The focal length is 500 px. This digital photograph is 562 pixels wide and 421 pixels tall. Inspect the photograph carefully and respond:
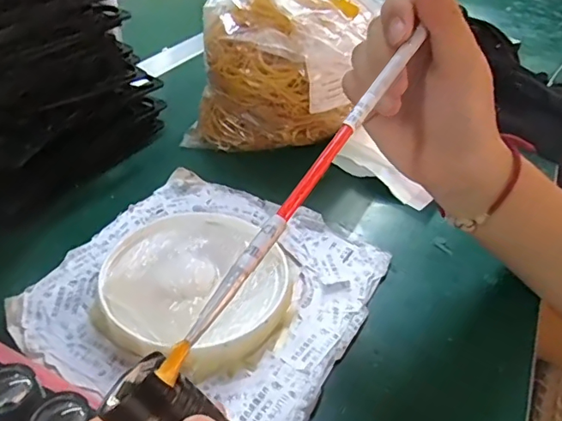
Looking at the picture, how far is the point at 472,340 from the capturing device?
327 millimetres

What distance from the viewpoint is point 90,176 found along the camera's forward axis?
0.425m

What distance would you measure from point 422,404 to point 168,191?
25.1 centimetres

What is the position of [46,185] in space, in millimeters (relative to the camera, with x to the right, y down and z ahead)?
(-181, -19, 391)

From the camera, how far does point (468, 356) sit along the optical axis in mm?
317

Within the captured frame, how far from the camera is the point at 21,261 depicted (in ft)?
1.225

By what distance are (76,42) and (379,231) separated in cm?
27.6

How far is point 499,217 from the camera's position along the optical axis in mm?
330

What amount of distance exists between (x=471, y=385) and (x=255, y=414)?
13.2 centimetres

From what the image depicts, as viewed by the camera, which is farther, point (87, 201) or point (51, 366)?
point (87, 201)

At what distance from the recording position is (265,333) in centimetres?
30.2

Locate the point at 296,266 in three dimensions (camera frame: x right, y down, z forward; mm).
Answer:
(11, 41, 364)

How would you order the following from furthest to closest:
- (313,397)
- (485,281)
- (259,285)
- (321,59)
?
(321,59)
(485,281)
(259,285)
(313,397)

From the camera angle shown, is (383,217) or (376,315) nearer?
(376,315)

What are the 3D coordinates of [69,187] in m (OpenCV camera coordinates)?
(-0.171, -0.019, 0.408)

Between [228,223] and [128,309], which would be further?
[228,223]

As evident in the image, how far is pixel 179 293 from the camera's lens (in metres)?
0.318

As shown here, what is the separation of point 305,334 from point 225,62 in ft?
0.815

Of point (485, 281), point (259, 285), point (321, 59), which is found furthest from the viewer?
point (321, 59)

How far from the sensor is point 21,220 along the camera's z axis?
37.7 cm

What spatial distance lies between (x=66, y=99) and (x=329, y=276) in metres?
0.244

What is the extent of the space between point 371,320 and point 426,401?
6.1 cm

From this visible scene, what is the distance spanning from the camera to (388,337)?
1.062 ft
